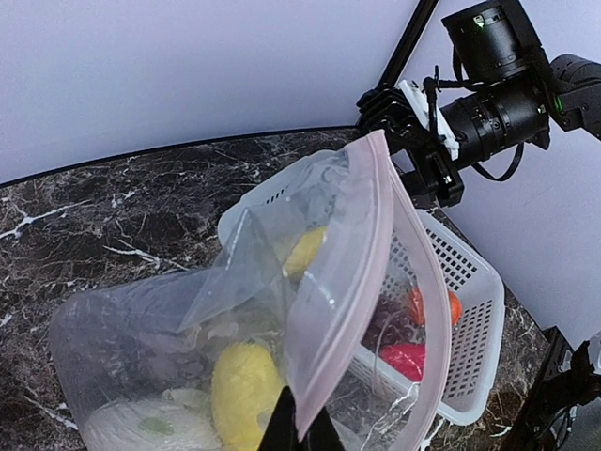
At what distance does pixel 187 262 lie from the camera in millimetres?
394

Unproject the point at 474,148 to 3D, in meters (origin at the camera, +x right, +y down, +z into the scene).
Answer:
(0.147, -0.063, 0.227)

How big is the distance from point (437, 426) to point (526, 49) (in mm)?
430

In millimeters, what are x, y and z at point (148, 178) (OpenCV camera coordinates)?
(-224, -74, 465)

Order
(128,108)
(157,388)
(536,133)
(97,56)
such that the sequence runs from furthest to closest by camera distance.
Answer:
(128,108) → (97,56) → (157,388) → (536,133)

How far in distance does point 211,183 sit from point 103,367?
1.054 feet

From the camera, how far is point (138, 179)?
45.7 cm

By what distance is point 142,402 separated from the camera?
0.256m

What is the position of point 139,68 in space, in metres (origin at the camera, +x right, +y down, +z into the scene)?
(-0.233, -0.241, 0.412)

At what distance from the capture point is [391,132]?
0.171 meters

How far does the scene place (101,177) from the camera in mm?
437

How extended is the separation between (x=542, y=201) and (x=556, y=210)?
3.8cm

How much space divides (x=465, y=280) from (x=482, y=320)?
0.080 m

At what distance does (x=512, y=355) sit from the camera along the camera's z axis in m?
0.455

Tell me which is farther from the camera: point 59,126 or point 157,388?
point 59,126

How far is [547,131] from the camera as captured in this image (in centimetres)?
21.3

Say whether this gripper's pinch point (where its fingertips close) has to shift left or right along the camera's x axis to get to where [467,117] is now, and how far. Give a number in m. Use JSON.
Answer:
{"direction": "right", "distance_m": 0.138}

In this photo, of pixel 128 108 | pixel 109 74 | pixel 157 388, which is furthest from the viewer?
pixel 128 108

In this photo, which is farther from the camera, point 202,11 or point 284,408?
point 202,11

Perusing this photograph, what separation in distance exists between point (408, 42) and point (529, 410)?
0.822 metres

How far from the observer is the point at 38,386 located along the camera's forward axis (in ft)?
0.756

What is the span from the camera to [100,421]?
232mm

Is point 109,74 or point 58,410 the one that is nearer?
point 58,410

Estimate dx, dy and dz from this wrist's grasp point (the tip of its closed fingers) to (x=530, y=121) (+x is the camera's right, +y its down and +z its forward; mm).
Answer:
(195, -141, 115)

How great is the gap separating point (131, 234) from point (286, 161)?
32.3 centimetres

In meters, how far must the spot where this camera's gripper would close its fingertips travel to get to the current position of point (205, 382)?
0.227

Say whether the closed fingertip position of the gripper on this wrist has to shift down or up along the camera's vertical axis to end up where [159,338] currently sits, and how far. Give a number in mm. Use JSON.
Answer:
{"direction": "down", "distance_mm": 65}
